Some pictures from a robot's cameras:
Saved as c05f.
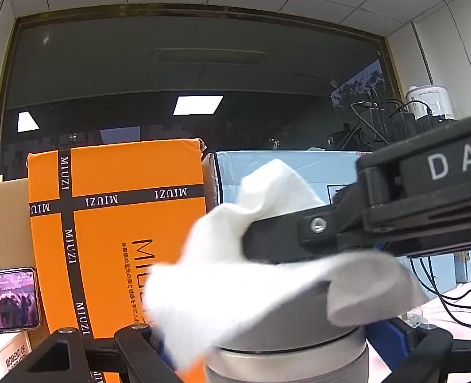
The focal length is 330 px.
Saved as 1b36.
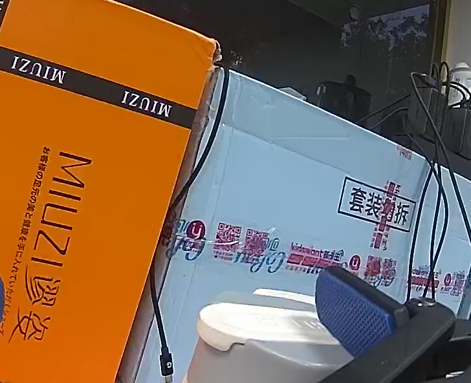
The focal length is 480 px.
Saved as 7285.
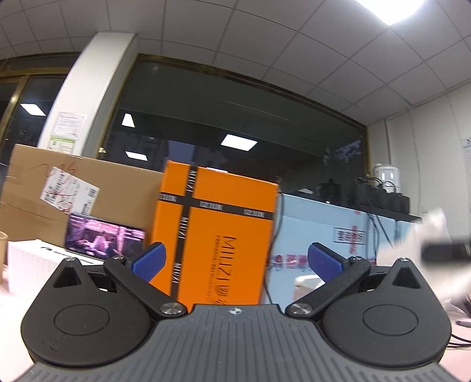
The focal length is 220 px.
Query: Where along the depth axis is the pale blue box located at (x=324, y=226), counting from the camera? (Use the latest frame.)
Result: 46.9 centimetres
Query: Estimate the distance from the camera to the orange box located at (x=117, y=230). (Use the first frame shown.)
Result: 33.5 centimetres
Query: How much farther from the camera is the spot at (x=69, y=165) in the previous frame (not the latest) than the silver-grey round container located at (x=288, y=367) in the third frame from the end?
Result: 20.4 centimetres
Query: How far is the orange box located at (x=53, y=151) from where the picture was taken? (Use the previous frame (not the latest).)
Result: 29.5 centimetres
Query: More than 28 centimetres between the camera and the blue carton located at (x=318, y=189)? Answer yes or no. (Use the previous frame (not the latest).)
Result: yes
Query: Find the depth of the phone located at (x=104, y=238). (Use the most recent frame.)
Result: 34.2 centimetres
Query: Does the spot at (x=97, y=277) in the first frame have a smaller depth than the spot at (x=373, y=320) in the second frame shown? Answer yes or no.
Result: no
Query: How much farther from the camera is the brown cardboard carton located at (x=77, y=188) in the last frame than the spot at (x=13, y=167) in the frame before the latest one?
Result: 7.3 centimetres
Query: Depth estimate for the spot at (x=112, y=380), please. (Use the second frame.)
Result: 34.7 centimetres
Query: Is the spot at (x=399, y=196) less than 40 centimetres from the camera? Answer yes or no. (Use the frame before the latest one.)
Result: no
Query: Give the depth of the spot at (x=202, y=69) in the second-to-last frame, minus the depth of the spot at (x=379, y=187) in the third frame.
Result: -27.6 centimetres
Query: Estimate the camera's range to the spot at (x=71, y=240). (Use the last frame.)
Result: 31.7 centimetres
